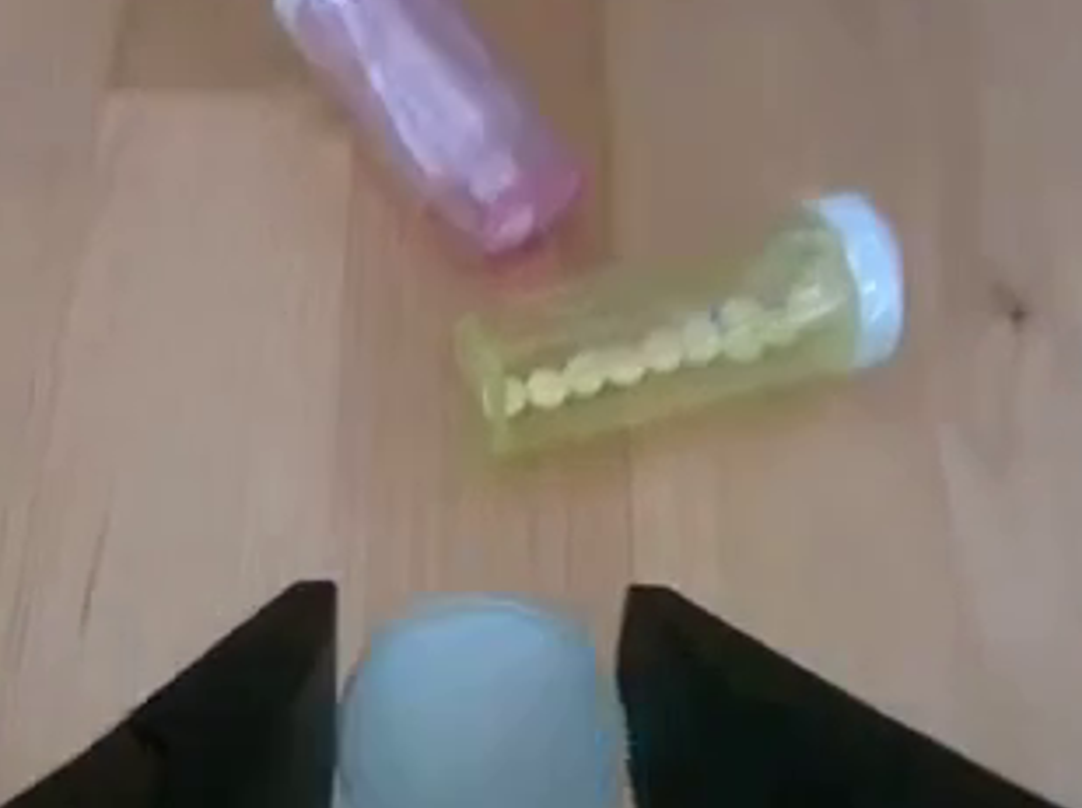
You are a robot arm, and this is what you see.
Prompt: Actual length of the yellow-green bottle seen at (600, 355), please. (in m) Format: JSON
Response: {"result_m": 0.064}

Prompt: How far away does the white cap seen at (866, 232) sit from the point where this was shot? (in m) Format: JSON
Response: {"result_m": 0.164}

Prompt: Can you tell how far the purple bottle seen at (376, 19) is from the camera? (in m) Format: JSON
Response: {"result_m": 0.193}

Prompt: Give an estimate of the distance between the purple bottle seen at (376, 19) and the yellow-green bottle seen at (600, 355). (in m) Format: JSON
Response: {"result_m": 0.071}

